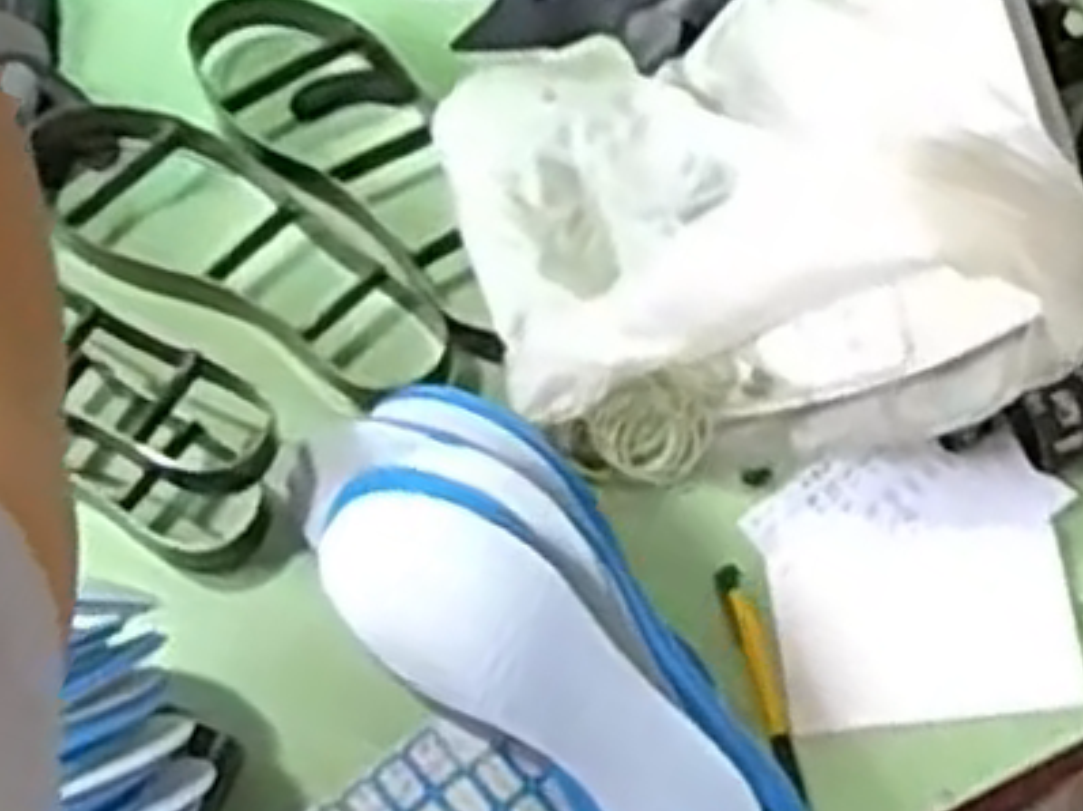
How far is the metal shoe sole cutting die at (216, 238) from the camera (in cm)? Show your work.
Edge pixels: (32, 134), (451, 356)
Physical size ~ 27.8 cm
Size in the image = sqrt((451 - 32)**2 + (356 - 134)**2) = 474 px
Focal length ~ 1740 px
Distance from the camera = focal length * physical size / size in the image = 1740 * 27.8 / 474 = 102.1 cm
